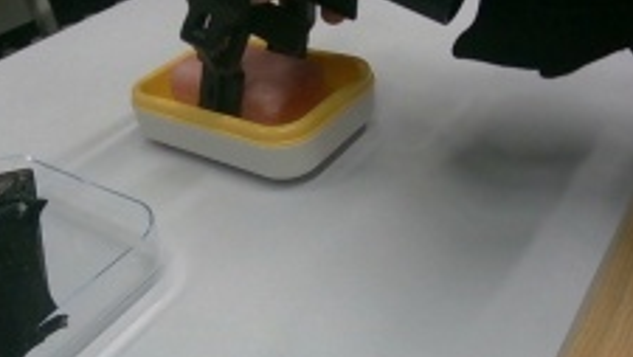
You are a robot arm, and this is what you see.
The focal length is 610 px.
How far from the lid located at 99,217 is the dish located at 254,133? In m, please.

0.094 m

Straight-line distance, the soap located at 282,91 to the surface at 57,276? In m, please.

0.146 m

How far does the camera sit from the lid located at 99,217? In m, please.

0.316 m

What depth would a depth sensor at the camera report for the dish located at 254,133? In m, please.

0.309 m

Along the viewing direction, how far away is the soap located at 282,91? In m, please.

0.325 m

